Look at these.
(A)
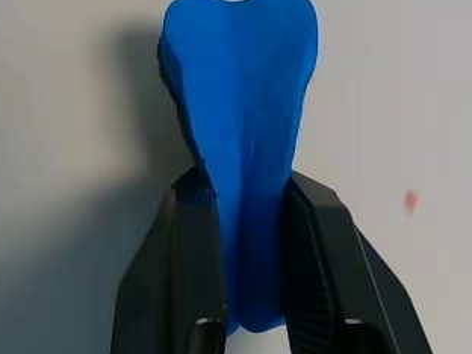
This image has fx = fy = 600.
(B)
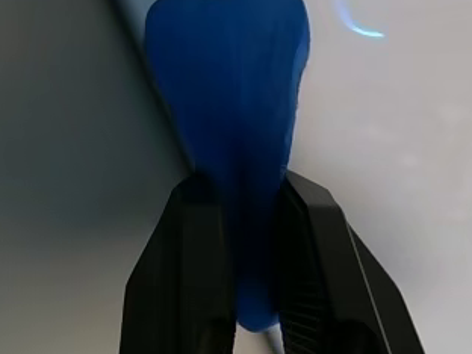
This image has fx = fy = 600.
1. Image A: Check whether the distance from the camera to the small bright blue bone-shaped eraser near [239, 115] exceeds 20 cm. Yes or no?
No.
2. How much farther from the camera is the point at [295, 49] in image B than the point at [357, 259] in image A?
2.1 cm.
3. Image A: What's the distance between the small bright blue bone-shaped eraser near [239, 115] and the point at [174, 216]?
3.0 cm.
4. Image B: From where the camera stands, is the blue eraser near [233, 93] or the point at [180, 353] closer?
The point at [180, 353].
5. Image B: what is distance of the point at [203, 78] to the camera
12.4 cm.
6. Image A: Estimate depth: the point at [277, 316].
13.4 cm.
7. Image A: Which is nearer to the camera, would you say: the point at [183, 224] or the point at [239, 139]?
The point at [183, 224].
